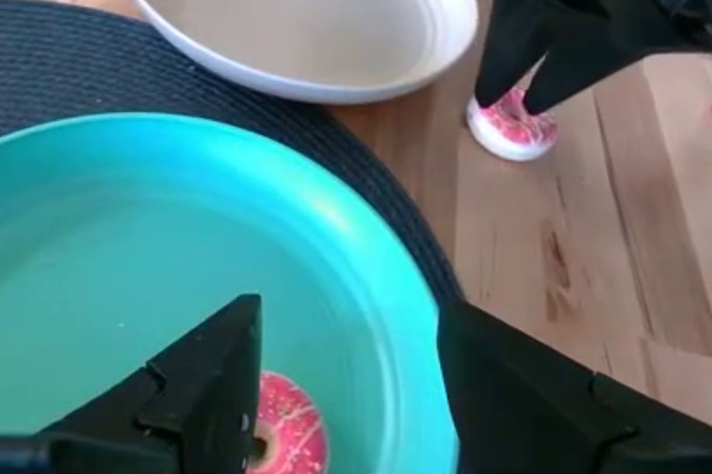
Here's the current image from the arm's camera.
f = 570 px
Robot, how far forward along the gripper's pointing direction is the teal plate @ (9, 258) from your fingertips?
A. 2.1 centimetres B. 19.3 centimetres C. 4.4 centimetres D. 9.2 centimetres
D
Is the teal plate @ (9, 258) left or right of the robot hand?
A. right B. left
B
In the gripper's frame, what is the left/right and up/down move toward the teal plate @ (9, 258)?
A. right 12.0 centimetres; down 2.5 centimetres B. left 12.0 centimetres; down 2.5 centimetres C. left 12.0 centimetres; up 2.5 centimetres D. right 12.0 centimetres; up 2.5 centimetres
B
